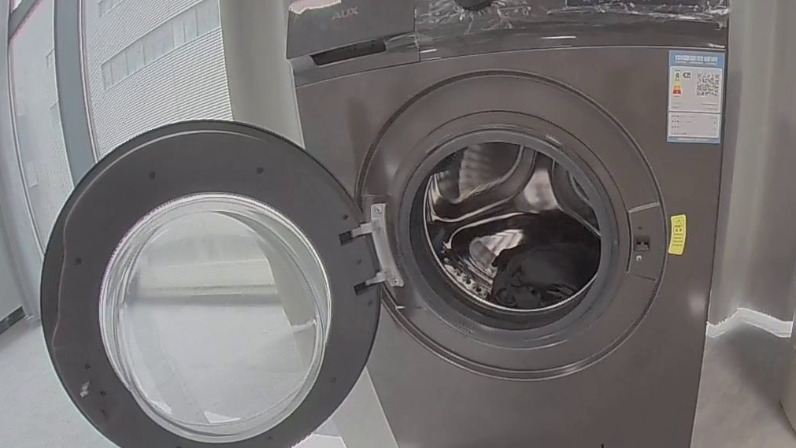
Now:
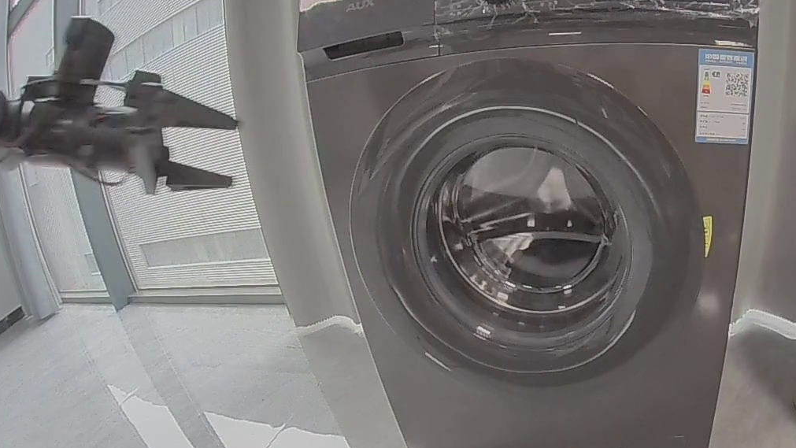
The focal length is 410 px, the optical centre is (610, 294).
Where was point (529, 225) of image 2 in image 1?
[515, 225]
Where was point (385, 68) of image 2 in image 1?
[368, 73]
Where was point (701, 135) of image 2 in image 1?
[673, 135]
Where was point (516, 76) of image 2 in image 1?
[493, 81]
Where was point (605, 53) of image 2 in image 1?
[578, 57]
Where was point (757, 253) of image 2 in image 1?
[745, 252]
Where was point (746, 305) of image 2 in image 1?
[735, 304]
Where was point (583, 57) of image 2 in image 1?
[556, 61]
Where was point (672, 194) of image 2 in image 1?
[646, 193]
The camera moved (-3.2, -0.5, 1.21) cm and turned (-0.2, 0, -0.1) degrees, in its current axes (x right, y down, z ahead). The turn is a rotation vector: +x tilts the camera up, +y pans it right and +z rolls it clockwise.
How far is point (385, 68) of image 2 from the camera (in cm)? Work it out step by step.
Match in image 1: (368, 73)
Lens distortion: too large to triangulate
Depth ≈ 42.8 cm
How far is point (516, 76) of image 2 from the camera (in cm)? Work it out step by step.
Match in image 1: (493, 81)
Lens distortion: too large to triangulate
Depth ≈ 43.9 cm
